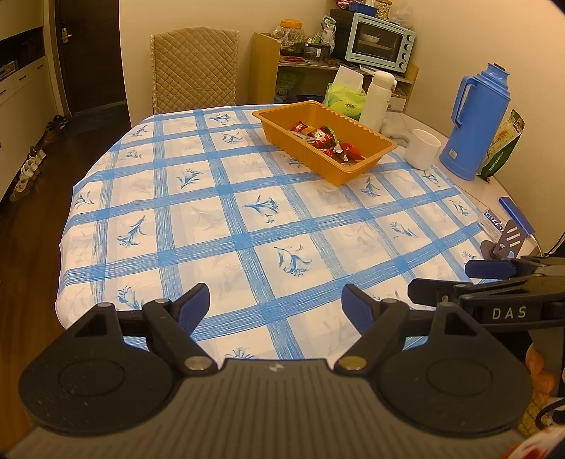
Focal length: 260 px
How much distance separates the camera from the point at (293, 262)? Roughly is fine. Close to 0.38 metres.
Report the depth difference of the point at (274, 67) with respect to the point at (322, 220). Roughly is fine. Estimated 0.63 metres.
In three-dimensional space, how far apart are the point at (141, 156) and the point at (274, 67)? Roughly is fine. 0.85 metres or so.
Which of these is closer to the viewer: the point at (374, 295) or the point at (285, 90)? The point at (374, 295) is nearer the lens.
